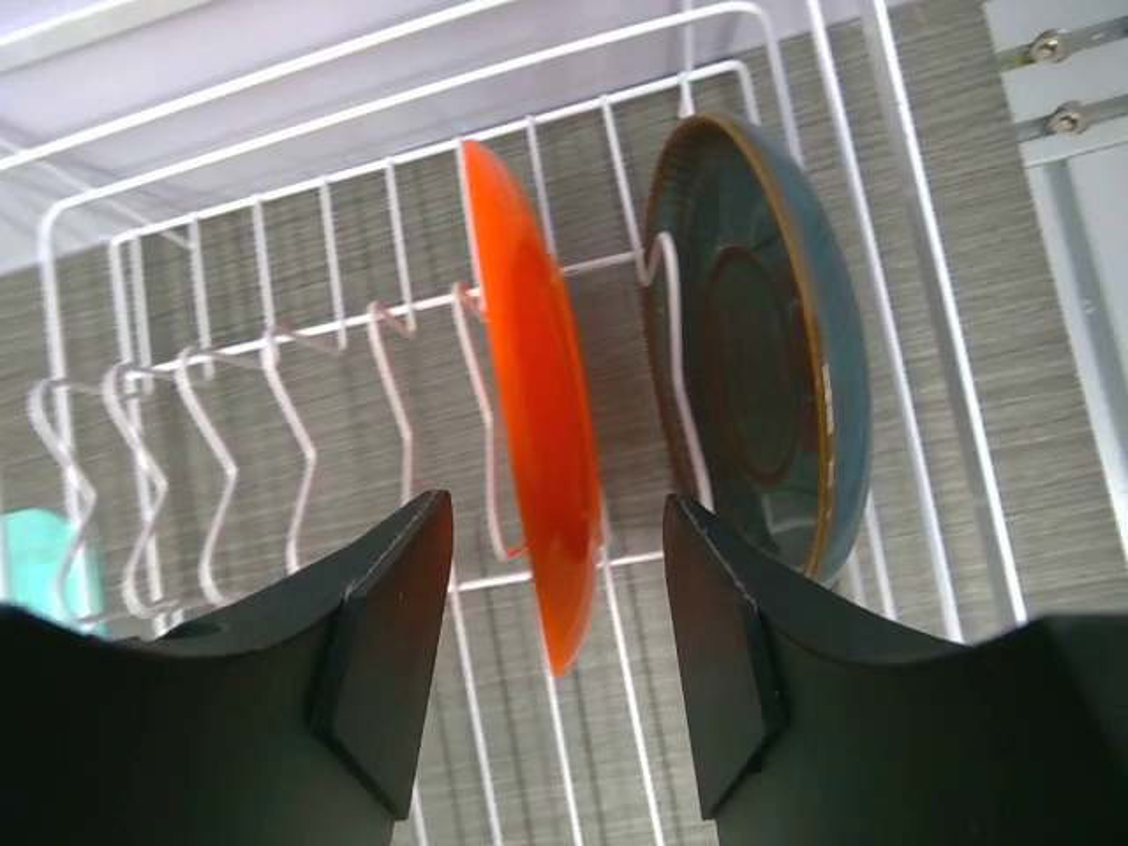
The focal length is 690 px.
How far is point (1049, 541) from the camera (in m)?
0.24
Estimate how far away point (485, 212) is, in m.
0.14
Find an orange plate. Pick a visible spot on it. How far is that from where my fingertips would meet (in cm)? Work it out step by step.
Where the fingertips would meet: pixel (553, 505), depth ≈ 14.9 cm
Orange plate: pixel (534, 344), depth ≈ 14.0 cm
Ahead = object depth - fingertip depth = 14.0 - 14.9 = -0.9 cm
Right of the fingertips ≈ -0.4 cm
Down from the fingertips ≈ -3.4 cm
Straight-line distance = √(ahead² + right² + down²) = √((-0.9)² + (-0.4)² + (-3.4)²) = 3.5 cm
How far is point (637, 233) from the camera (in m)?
0.28
